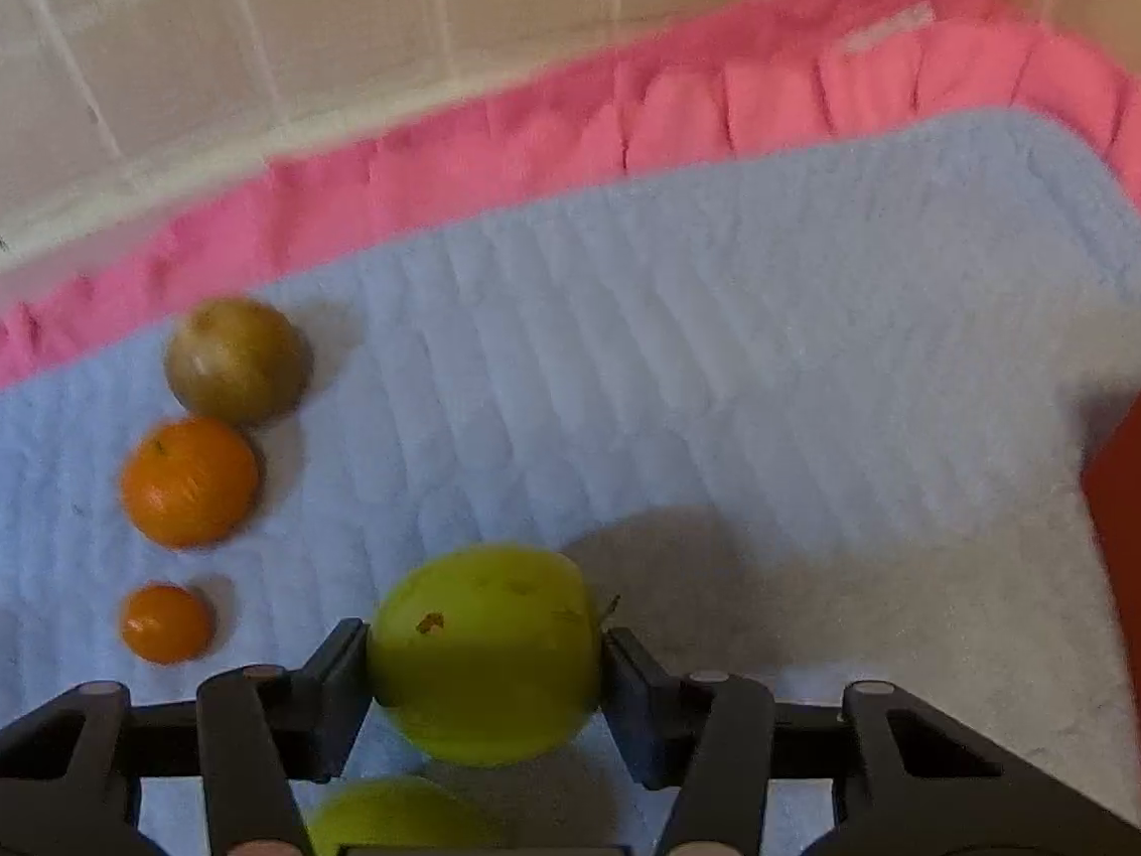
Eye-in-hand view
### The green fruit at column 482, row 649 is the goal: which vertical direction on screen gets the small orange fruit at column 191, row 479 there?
Down.

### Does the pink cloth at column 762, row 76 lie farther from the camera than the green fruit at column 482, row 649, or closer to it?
Farther.

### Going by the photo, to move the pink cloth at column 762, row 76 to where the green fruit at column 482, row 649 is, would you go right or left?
Left.

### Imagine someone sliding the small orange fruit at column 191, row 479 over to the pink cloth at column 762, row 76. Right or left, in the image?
Right.

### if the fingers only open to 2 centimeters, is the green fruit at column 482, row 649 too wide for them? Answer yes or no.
Yes.

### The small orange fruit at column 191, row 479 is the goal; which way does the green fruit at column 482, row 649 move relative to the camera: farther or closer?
Farther.

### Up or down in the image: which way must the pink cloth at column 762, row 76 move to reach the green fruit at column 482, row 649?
Down.

